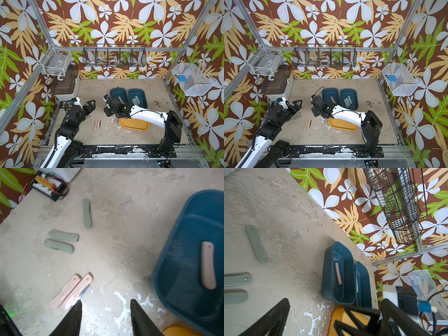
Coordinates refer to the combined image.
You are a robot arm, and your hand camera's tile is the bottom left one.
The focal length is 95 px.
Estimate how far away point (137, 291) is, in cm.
22.7
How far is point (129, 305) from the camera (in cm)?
22.2
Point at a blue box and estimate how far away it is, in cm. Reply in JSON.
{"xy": [182, 262], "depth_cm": 22.4}
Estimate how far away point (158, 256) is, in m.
0.240
